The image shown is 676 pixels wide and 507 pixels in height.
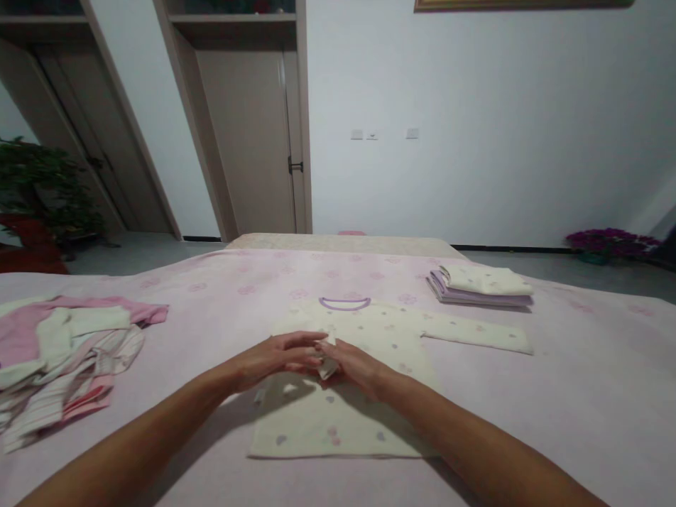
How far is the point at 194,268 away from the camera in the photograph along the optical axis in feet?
2.456

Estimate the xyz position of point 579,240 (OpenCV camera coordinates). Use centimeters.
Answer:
(220.0, -15.5, 204.4)

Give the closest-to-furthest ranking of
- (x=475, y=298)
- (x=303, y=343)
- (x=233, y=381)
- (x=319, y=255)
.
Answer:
(x=233, y=381) → (x=303, y=343) → (x=475, y=298) → (x=319, y=255)

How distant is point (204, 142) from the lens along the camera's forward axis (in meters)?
1.693

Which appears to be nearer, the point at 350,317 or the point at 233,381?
the point at 233,381

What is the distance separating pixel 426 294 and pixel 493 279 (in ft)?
0.567

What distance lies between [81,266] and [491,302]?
2.401m

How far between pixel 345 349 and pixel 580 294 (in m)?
0.803

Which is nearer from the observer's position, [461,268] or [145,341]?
[145,341]

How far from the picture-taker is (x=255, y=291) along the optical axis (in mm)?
615

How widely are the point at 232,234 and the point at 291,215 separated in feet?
2.158

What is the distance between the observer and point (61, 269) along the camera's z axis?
1.520 metres

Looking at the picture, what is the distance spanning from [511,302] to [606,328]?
20.3cm

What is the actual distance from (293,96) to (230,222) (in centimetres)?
143.6

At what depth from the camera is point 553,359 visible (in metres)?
0.432

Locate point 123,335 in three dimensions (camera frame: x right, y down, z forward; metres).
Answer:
(-0.411, 0.209, 0.422)

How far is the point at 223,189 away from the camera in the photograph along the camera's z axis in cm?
194.0

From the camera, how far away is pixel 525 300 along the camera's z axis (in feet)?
1.841

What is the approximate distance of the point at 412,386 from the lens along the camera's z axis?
271mm

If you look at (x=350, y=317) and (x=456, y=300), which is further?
(x=456, y=300)

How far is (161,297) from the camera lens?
589 mm

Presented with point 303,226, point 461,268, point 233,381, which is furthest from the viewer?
point 303,226

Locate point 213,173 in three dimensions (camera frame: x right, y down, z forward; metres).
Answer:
(-1.042, -0.887, 1.825)
